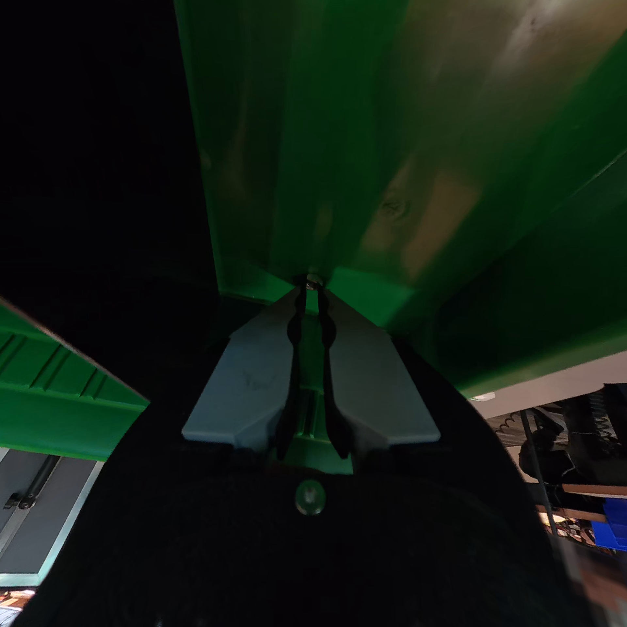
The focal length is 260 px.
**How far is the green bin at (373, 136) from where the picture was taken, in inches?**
Approximately 3.3 in.

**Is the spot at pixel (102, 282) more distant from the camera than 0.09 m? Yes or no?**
No.

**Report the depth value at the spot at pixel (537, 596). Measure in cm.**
Approximately 3.9 cm.

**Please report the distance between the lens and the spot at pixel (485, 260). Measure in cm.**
Approximately 12.1 cm.

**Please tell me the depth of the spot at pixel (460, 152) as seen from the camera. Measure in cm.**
Approximately 8.5 cm.

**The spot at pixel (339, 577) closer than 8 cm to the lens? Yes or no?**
Yes.

